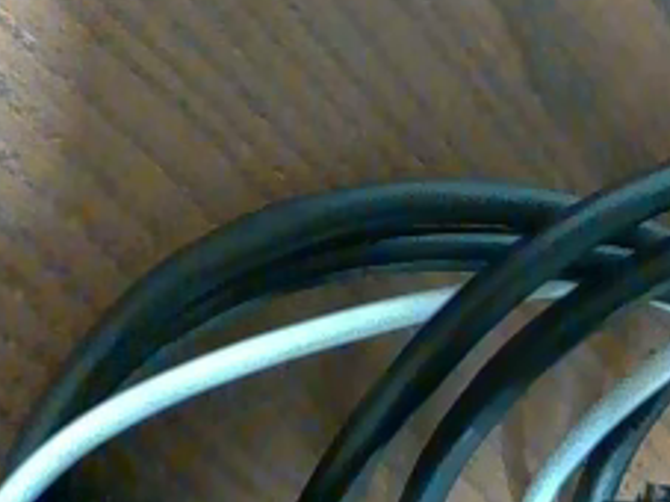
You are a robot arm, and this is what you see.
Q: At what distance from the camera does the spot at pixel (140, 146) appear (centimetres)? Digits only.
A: 9.4
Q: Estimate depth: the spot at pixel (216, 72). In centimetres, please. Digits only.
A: 9.5
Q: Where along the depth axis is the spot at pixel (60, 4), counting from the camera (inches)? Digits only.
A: 3.5
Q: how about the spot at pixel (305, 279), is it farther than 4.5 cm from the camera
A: Yes
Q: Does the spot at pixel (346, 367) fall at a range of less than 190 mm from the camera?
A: Yes
